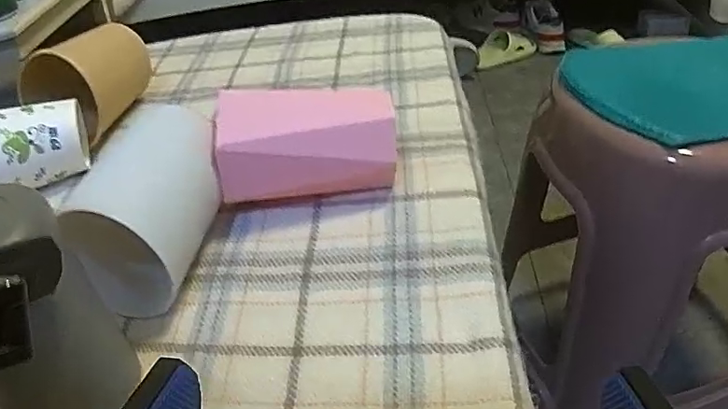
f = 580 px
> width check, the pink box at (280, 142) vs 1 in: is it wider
yes
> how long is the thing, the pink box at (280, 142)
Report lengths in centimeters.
9.5 cm
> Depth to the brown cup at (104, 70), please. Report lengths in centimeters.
38.3 cm
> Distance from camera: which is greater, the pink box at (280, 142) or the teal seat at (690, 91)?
the teal seat
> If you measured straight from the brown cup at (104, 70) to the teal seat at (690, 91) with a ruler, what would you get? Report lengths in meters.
0.511 m
